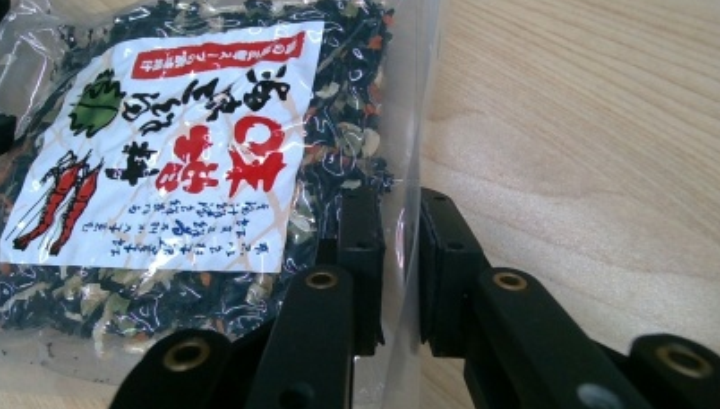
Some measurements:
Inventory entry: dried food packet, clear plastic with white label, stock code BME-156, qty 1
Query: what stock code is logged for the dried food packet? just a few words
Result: Stock code BME-156
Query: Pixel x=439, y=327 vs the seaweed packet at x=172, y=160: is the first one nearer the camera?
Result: yes
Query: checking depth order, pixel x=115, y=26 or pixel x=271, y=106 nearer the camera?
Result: pixel x=271, y=106
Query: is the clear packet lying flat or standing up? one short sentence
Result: The packet is lying flat.
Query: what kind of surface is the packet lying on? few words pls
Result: Light wood-grain tabletop
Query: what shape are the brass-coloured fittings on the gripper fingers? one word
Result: Round
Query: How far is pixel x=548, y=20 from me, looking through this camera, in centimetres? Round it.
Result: roughly 15 cm
